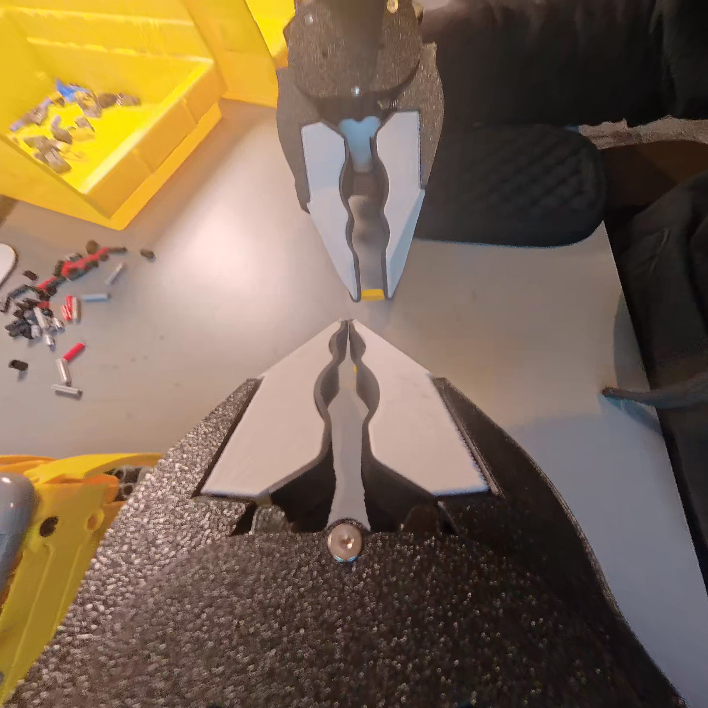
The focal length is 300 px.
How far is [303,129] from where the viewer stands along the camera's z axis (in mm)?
169

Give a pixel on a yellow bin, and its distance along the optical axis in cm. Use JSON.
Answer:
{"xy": [115, 153], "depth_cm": 25.7}

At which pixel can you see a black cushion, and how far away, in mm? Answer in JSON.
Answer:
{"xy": [517, 183], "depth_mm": 241}

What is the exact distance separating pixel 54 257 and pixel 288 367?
1.120 ft

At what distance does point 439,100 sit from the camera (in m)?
0.16

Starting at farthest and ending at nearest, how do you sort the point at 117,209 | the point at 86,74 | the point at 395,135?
the point at 86,74
the point at 117,209
the point at 395,135

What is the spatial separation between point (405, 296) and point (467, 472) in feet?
0.59

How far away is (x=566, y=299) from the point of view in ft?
0.72

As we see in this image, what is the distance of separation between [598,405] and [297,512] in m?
0.20

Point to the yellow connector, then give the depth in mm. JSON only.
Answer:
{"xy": [372, 294], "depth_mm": 187}

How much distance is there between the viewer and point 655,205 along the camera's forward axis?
0.23 m

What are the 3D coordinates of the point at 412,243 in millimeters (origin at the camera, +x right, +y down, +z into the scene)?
(50, -94, 253)

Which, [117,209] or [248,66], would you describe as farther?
[248,66]

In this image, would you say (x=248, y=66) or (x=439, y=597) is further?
(x=248, y=66)

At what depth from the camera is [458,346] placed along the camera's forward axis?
0.699 feet

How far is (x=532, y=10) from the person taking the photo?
0.710 feet

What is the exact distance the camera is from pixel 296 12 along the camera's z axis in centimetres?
15.8

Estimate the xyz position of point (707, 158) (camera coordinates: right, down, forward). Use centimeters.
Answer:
(39.0, -21.6, 32.8)

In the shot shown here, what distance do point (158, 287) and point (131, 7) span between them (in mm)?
285

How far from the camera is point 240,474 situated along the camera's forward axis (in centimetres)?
6.8
